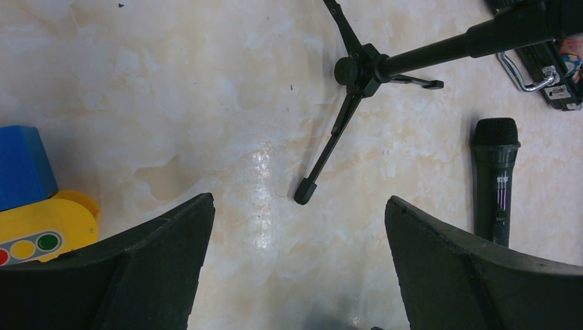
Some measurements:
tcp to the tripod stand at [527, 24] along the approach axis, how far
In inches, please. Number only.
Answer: 2.5
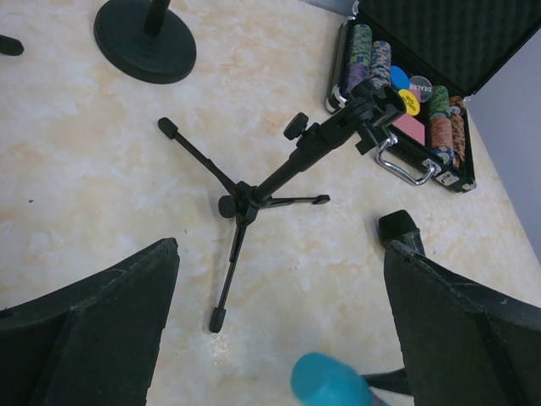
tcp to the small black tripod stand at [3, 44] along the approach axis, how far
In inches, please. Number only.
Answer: 9.0
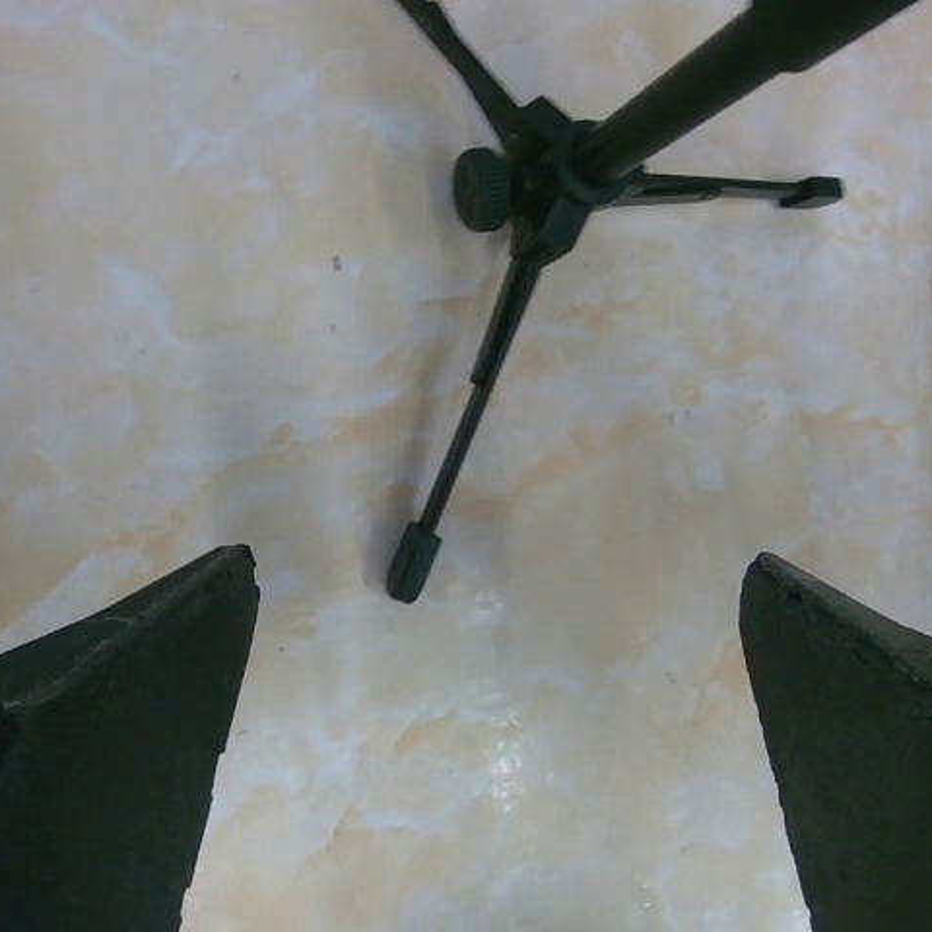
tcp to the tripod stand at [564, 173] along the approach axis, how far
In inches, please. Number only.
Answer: 4.6
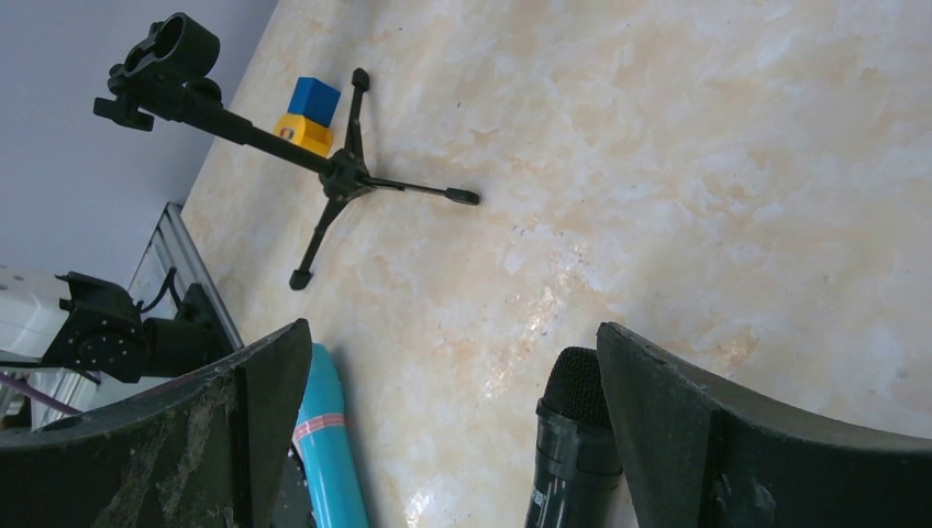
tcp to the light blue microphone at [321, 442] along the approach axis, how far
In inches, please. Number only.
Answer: 1.7
